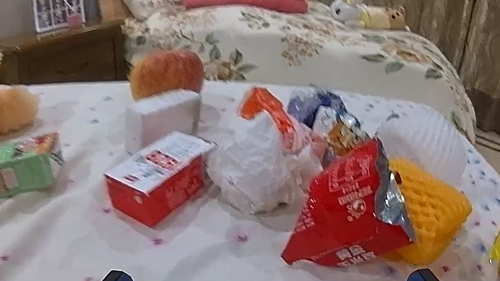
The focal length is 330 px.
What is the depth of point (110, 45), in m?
1.19
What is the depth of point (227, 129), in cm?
35.9
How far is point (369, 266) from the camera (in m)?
0.20
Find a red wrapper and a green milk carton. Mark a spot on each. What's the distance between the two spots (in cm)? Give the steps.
Red wrapper: at (352, 218), depth ≈ 16.9 cm
Green milk carton: at (13, 168), depth ≈ 21.4 cm
Difference across the image ≈ 25.9 cm
Depth difference = 21.4 − 16.9 = 4.5 cm
Straight-line distance = √(difference across the image² + depth difference²) = √(25.9² + 4.5²) = 26.3 cm
